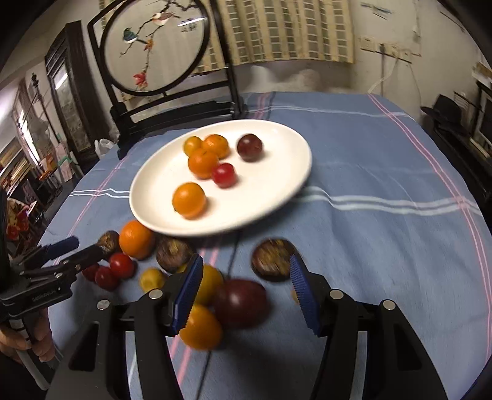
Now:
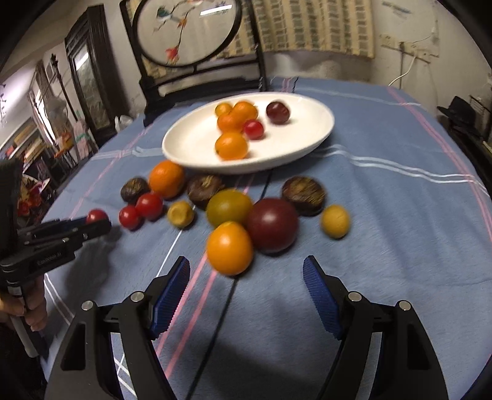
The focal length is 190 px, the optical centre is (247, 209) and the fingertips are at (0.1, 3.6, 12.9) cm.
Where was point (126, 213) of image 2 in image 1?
[102, 275]
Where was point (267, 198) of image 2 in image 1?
[234, 278]
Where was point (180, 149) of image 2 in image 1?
[149, 202]
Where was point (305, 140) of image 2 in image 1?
[279, 187]
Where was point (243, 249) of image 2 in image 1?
[211, 333]
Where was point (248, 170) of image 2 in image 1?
[216, 233]
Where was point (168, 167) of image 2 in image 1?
[136, 229]
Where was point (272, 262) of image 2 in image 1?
[243, 335]
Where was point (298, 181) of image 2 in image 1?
[268, 248]
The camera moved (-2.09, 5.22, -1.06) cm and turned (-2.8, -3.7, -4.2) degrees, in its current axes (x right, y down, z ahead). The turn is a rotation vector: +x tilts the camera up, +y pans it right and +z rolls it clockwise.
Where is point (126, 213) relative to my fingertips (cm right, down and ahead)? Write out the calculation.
Match in image 1: (102, 275)
Lens distortion: too large to triangulate
Depth ≈ 18.5 cm
Right of the camera ≈ -13.7 cm
Down from the camera ≈ 0.5 cm
From the fingertips = (right, down, depth) - fingertips = (-13.7, 0.5, 18.5) - (0.1, 3.6, 12.9) = (-13.8, -3.1, 5.6) cm
Would the fingertips close on that exact spot? no
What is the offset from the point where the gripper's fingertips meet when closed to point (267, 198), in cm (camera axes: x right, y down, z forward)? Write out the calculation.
Match in image 1: (234, 278)
Lens distortion: small
Without the rotation = (234, 278) rotated by (2.8, 3.7, 4.2) degrees = (242, 267)
Shift in y = 267 - 198 = 69 px
Pixels from centre = 267 - 209 = 58 px
Depth = (focal length × move down - pixels from centre × move ahead) / shift = (190 × 5.22 - 58 × (-1.06)) / 69 = (991.8 - (-61.48)) / 69 = 1053.28 / 69 = 15.3 cm
Right of the camera = (x - centre x) × depth / focal length = (267 - 247) × 15.3 / 190 = 1.6 cm
Down from the camera = (y - centre y) × depth / focal length = (198 - 209) × 15.3 / 190 = -0.9 cm
From the fingertips = (right, down, depth) - fingertips = (1.6, -0.9, 15.3) - (0.1, 3.6, 12.9) = (1.5, -4.5, 2.4) cm
Would the fingertips close on that exact spot? no
